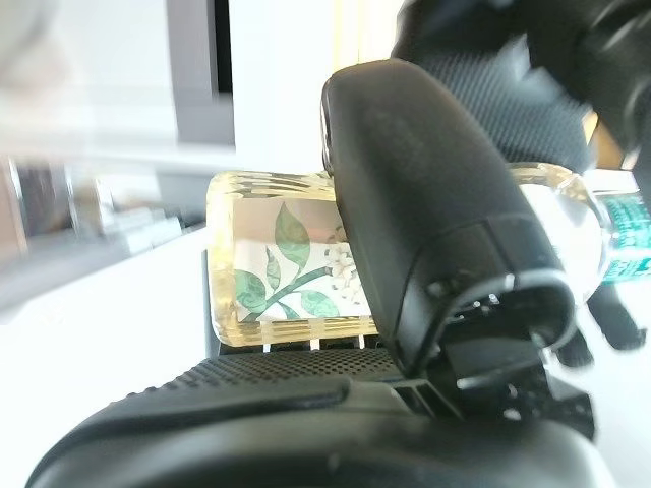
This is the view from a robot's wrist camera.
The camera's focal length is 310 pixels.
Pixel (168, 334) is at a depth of 44.5 centimetres.
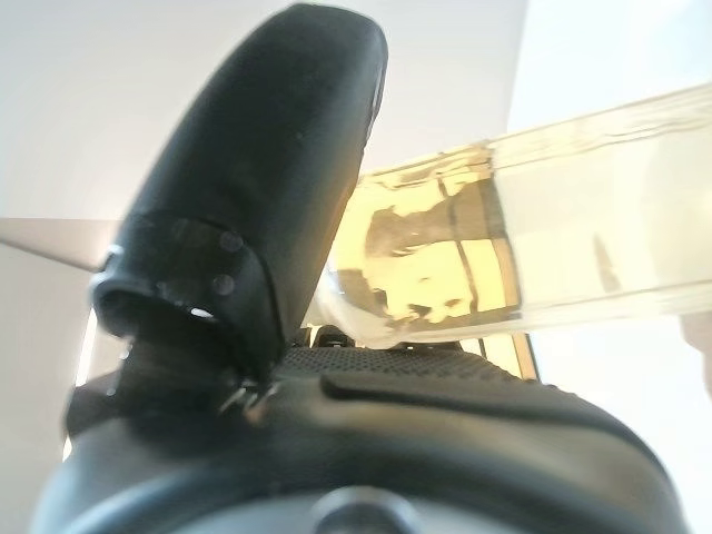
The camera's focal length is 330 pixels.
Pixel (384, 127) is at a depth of 36.6 centimetres.
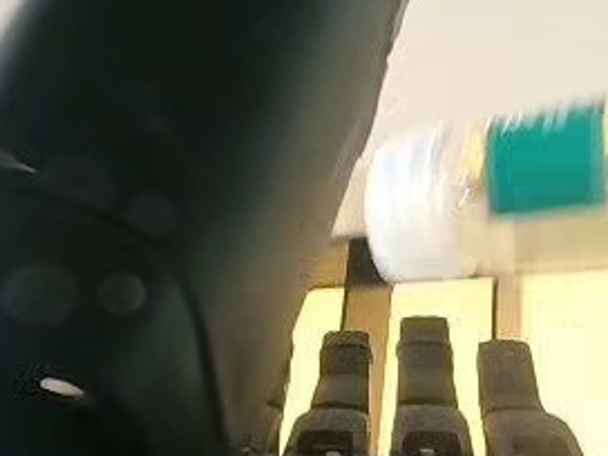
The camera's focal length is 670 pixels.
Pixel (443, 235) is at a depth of 15.7 centimetres.
